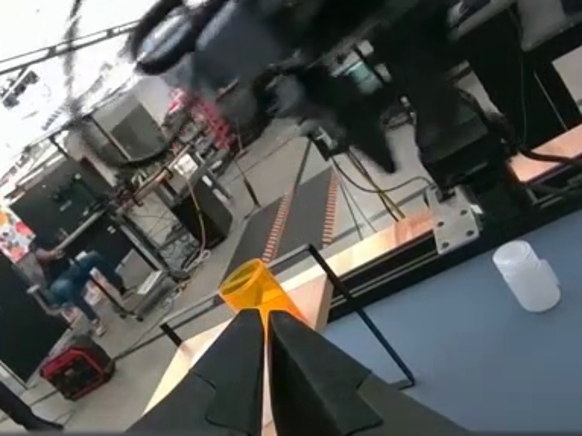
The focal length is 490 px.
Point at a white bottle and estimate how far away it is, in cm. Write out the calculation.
Position in the image: (531, 280)
Opposite edges: (508, 243), (549, 309)
Apparent size = √((549 - 508)² + (309 - 243)²) = 78 px
Physical size ≈ 6.9 cm
Distance from the camera = focal length × physical size / apparent size = 490 × 6.9 / 78 = 43.3 cm
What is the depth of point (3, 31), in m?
3.66
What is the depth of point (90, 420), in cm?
318.0
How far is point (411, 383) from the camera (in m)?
0.47
